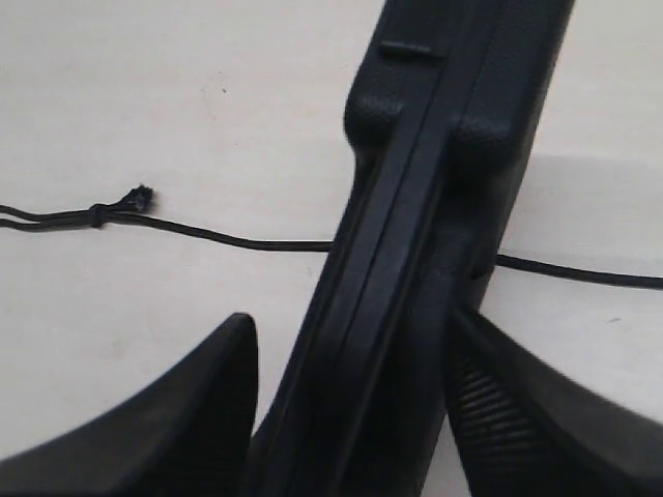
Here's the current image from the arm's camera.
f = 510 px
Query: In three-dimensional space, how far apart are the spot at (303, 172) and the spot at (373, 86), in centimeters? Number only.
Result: 25.5
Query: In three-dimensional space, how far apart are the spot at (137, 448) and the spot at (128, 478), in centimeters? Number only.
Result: 0.9
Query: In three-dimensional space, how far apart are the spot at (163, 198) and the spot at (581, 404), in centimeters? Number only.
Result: 41.7
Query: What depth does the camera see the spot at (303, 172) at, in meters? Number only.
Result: 0.410
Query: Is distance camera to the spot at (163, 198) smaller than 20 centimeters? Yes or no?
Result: No.
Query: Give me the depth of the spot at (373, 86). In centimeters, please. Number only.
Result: 15.8
